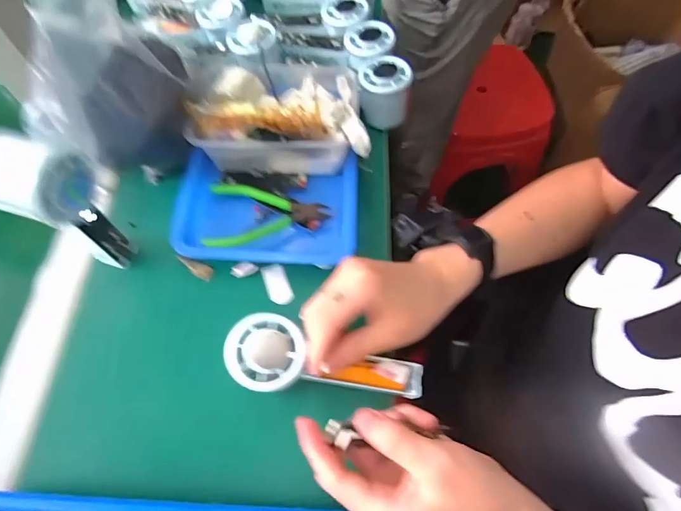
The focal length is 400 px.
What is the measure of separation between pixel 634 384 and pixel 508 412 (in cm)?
15.2

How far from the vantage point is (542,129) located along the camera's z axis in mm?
868

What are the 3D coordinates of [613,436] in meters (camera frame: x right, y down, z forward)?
(0.210, 0.139, 0.312)

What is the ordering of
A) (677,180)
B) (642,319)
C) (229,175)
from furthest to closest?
(229,175) → (642,319) → (677,180)

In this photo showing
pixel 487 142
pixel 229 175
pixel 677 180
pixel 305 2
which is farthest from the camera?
pixel 487 142

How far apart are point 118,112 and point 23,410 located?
289 mm

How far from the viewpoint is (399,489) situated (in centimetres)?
24.7

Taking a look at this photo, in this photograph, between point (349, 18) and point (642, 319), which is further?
point (349, 18)

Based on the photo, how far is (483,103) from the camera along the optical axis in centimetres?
87.5

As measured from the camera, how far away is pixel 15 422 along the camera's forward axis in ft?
1.184

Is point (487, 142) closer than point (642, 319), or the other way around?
point (642, 319)

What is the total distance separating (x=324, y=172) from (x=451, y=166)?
0.541 m

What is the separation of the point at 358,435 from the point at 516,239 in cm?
23.6

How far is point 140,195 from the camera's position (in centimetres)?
42.4

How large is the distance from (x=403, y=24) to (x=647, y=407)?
51.1 centimetres

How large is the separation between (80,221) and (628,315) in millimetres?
436

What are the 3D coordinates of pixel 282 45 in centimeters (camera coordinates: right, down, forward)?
(-7.4, -26.3, 49.8)

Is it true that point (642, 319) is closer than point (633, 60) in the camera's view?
Yes

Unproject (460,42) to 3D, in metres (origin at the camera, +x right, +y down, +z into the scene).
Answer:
(0.170, -0.304, 0.574)

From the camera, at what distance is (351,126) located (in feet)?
1.246

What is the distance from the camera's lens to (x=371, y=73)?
43.9 cm

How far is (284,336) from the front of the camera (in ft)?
1.007

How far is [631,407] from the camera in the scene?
0.299 metres
